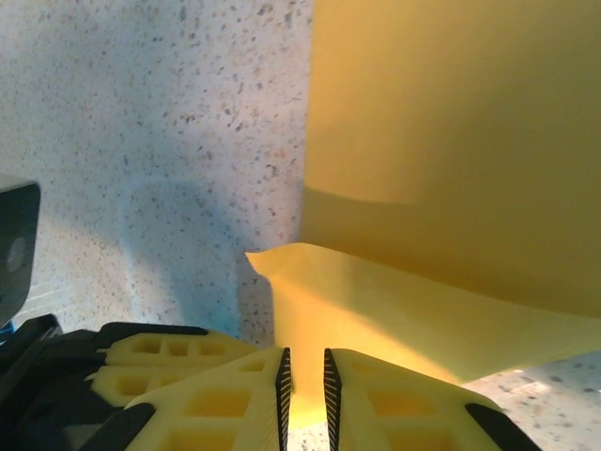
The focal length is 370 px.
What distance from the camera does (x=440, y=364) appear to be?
0.103m

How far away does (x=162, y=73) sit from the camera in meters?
0.157

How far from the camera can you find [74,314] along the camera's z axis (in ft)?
1.022

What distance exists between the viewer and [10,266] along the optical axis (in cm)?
10.7

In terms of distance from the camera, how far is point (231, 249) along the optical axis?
15.5cm

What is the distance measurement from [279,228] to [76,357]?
80 mm

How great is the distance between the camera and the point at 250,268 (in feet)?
0.492

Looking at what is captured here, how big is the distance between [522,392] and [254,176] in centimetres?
10.5

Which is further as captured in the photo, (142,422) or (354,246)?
(354,246)

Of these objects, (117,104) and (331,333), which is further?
(117,104)

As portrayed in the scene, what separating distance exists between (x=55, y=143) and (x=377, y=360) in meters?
0.269

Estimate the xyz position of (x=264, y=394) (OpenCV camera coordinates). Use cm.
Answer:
(-0.7, 3.0, 6.6)

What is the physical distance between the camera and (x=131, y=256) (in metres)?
0.216

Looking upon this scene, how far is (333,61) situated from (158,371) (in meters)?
0.110

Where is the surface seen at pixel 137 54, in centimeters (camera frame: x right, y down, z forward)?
(-7.5, -8.0, 16.6)

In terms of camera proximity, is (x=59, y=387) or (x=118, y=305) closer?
(x=59, y=387)

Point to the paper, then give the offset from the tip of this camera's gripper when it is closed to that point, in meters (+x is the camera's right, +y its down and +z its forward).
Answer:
[451,141], offset (0.035, -0.056, -0.003)

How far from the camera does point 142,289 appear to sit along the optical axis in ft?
0.715
